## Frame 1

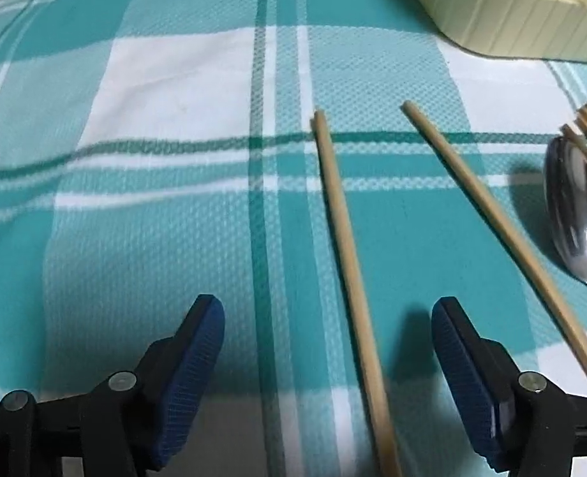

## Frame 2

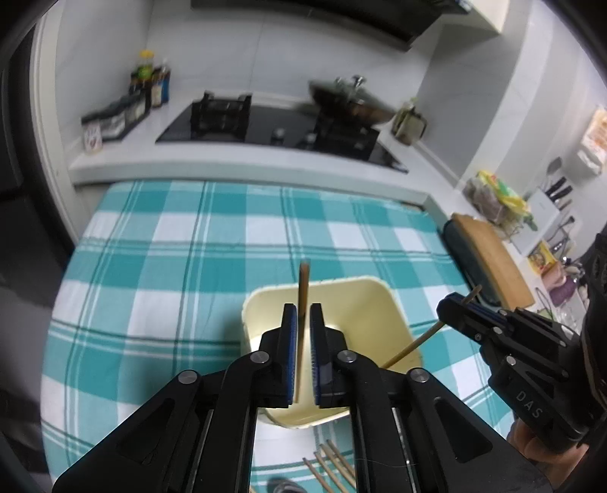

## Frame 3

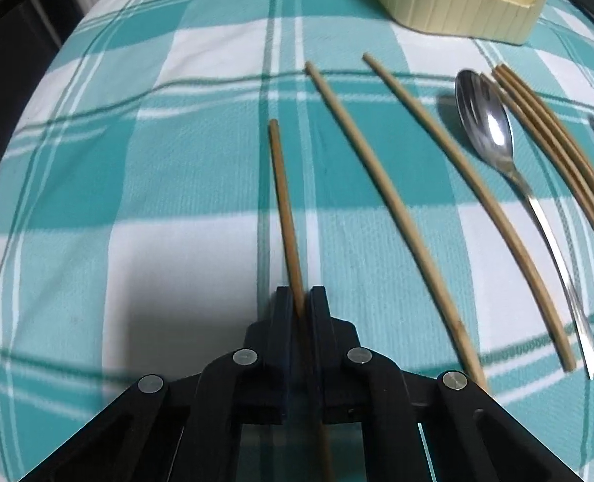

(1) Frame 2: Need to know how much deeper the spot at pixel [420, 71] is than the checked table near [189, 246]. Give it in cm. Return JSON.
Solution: {"answer_cm": 40.2}
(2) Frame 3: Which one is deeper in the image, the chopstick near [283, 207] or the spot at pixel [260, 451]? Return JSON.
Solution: {"answer": "chopstick near [283, 207]"}
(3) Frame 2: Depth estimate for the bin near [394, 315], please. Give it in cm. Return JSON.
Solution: {"answer_cm": 23.1}
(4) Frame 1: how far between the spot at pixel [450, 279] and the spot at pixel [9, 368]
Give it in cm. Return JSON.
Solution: {"answer_cm": 16.4}
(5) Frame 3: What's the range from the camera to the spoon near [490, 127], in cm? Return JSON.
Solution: {"answer_cm": 13.8}
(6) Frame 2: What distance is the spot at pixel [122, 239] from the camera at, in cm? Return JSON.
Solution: {"answer_cm": 33.5}
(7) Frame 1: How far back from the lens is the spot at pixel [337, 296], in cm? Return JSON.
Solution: {"answer_cm": 12.9}
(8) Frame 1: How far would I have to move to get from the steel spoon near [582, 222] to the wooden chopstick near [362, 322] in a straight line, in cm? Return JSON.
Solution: {"answer_cm": 9.6}
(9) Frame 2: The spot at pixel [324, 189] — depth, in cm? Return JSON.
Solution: {"answer_cm": 55.9}
